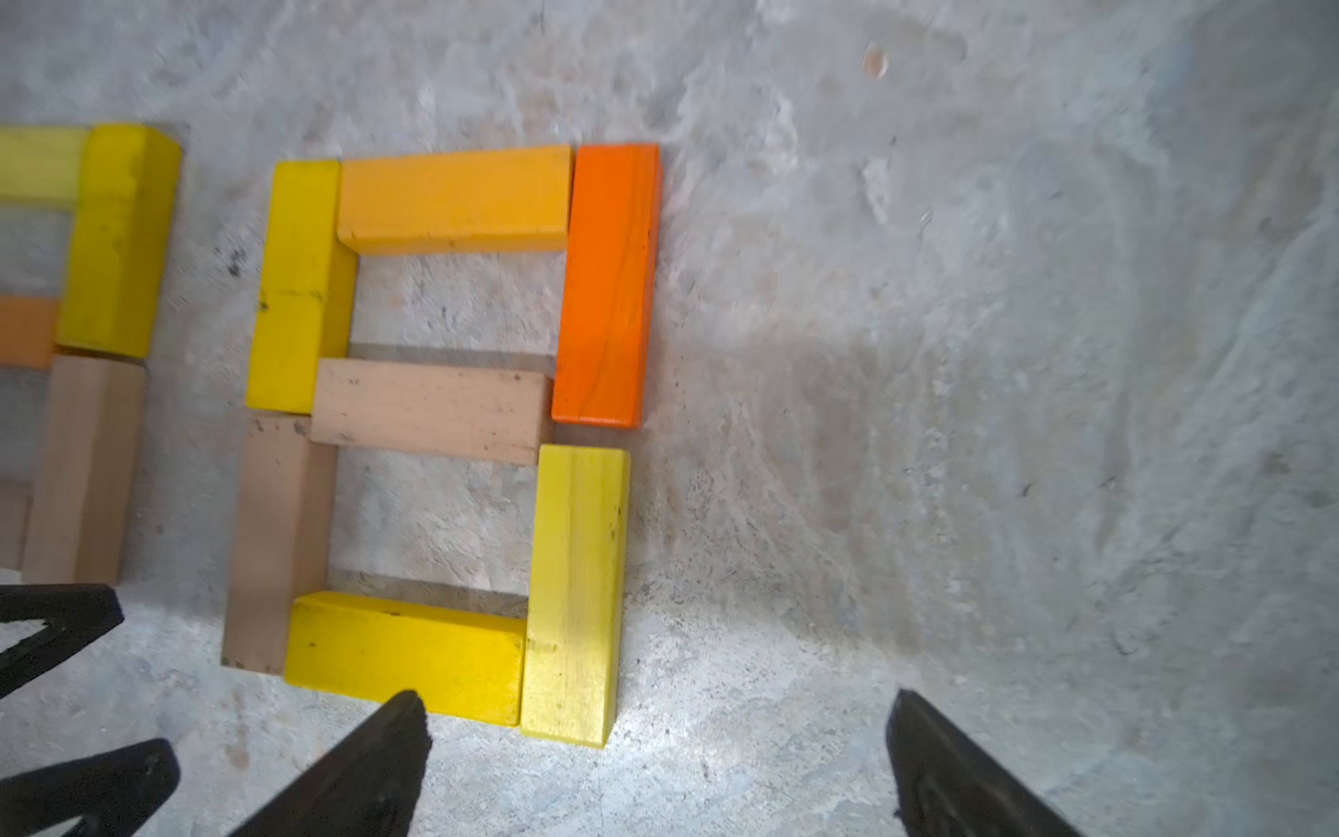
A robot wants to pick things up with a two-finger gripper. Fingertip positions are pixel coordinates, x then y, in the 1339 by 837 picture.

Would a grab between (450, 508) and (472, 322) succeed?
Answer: Yes

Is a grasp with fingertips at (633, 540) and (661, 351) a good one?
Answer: No

